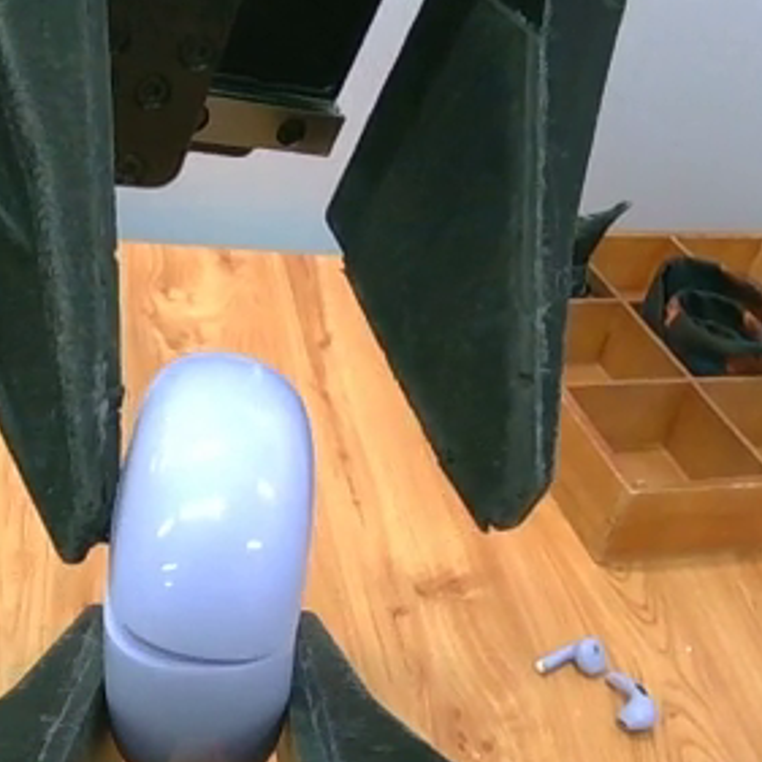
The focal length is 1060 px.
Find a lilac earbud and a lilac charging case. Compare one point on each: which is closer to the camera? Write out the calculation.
Lilac earbud: at (592, 660), depth ≈ 47.6 cm
Lilac charging case: at (212, 511), depth ≈ 10.7 cm
Depths: 10.7 < 47.6
Closer to the camera: lilac charging case
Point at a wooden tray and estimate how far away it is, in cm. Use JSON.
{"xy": [676, 462], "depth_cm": 60.2}
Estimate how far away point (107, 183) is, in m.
0.120
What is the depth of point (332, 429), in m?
0.591
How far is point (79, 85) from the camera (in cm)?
11.7
